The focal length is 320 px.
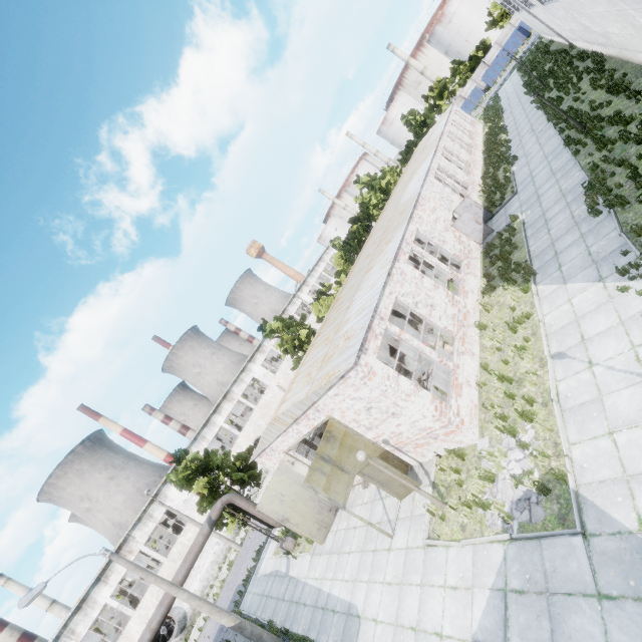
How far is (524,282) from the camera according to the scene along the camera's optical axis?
43.4 feet

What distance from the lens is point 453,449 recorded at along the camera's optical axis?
1070 centimetres

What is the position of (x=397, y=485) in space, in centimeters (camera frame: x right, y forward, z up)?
(286, 1197, -612)

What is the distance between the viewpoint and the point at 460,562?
28.5ft

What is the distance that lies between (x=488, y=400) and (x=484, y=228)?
1247 cm

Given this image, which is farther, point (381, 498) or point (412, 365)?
point (412, 365)

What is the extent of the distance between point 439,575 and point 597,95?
23973 millimetres

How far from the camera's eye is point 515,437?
9336 mm

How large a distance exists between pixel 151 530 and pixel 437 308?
3549cm

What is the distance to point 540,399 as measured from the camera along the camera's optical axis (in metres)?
9.38

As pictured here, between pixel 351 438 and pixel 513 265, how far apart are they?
1096 centimetres

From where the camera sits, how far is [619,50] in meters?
15.4

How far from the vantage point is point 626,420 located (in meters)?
6.97

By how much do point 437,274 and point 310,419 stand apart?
15.8 metres

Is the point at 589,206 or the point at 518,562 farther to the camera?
the point at 589,206

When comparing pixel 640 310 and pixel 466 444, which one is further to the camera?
pixel 466 444

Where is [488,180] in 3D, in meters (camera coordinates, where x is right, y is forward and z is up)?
(13.85, 26.62, 11.69)

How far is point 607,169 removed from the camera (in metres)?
12.8

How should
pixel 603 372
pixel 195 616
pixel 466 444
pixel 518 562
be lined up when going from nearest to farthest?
1. pixel 518 562
2. pixel 603 372
3. pixel 466 444
4. pixel 195 616

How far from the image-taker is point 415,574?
387 inches

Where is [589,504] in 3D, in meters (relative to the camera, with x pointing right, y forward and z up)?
(5.64, 6.74, -3.85)

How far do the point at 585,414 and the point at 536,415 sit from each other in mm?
1328

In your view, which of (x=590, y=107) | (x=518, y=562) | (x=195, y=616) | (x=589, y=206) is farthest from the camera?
(x=195, y=616)
